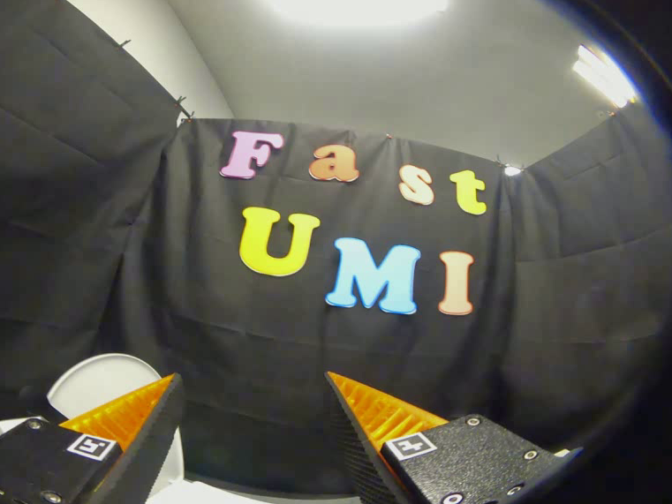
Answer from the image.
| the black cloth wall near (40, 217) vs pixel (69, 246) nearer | black cloth wall near (40, 217) |
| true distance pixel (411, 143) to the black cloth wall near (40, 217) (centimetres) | 179.1 |
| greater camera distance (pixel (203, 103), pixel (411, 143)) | pixel (203, 103) |
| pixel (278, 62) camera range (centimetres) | 213.0 |
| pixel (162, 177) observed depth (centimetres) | 115.5 |
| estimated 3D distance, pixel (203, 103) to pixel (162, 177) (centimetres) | 169.4 |
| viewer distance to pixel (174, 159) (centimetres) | 120.5 |
